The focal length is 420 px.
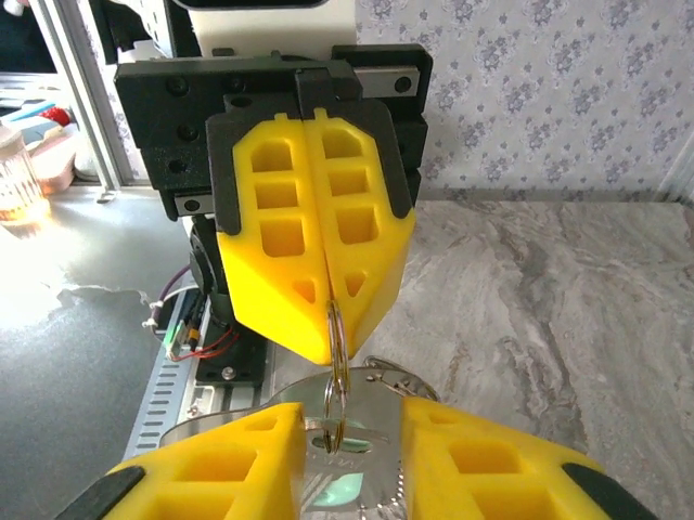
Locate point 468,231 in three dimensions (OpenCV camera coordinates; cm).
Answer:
(19.0, -4.6, 66.6)

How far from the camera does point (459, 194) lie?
79.6 cm

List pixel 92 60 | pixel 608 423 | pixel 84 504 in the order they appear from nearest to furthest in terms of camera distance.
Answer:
pixel 84 504 < pixel 608 423 < pixel 92 60

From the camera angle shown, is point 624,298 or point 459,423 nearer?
point 459,423

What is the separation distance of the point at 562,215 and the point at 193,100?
716mm

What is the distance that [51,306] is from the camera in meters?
0.511

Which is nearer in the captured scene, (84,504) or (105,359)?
(84,504)

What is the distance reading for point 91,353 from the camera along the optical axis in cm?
46.4

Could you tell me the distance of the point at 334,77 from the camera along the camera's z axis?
12.5cm

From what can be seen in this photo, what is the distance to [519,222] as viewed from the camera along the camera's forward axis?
2.267ft

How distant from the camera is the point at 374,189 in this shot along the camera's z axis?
0.111m

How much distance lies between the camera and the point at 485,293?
56.4cm

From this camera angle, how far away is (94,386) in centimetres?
43.4

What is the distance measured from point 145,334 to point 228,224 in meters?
0.446

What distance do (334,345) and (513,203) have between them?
27.91 inches

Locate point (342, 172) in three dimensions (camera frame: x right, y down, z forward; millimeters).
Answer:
(-2, -23, 113)

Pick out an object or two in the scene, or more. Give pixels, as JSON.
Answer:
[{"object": "keyring", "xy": [337, 369]}]

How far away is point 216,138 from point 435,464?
0.305 feet
